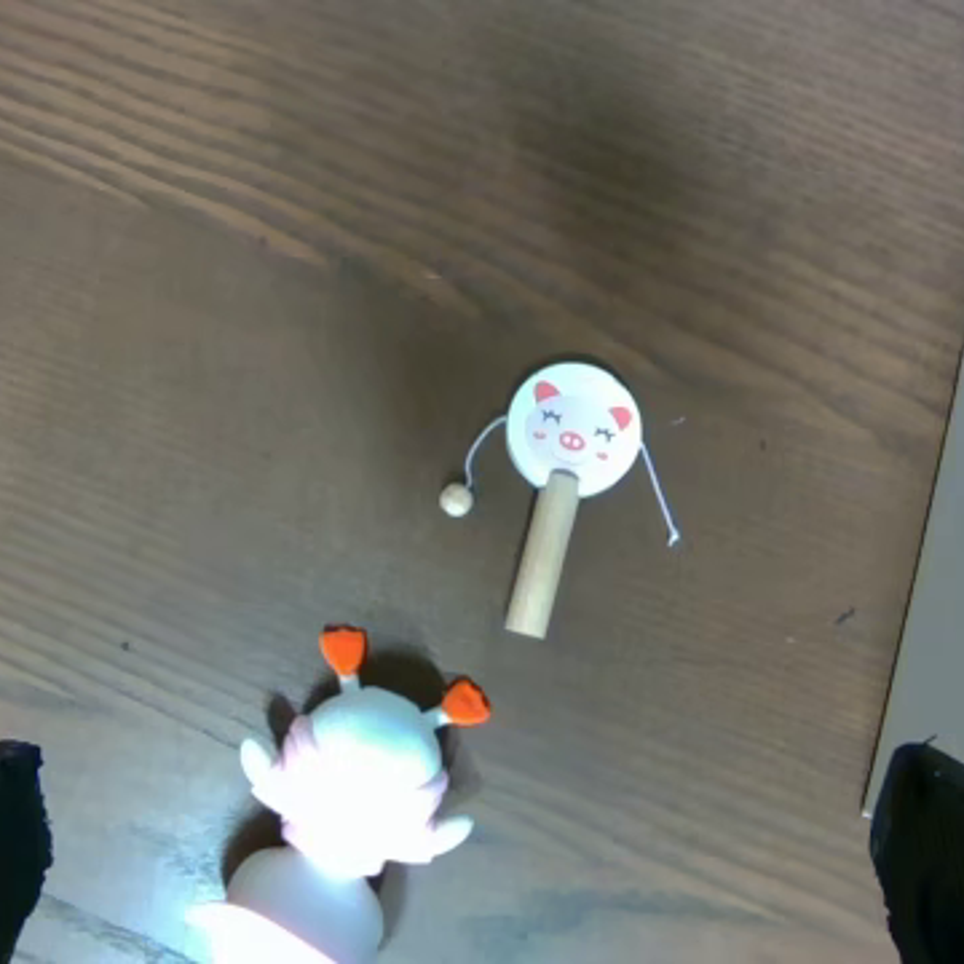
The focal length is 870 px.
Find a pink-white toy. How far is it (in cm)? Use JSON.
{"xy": [354, 775], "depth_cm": 26.9}
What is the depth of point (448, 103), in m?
0.346
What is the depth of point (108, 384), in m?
0.325
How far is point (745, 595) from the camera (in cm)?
32.8
